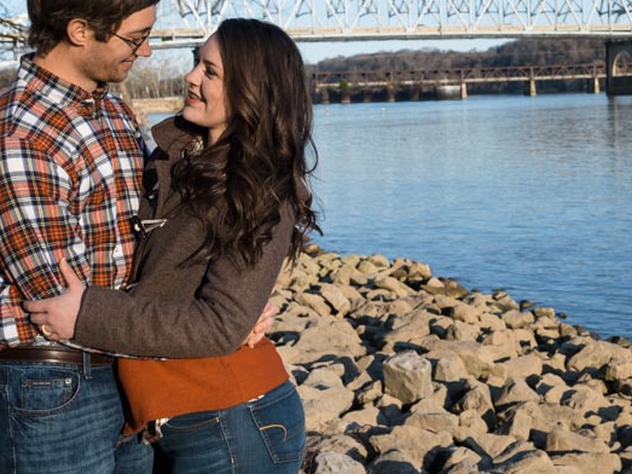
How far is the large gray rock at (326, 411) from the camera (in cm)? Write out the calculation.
Opposite edges: (300, 396), (354, 396)
True size ≈ 27.1 cm
Size in the image = 354 - 300 = 54 px
Focal length ≈ 1090 px
Depth = focal length · true size / size in the image = 1090 · 27.1 / 54 = 547.0 cm
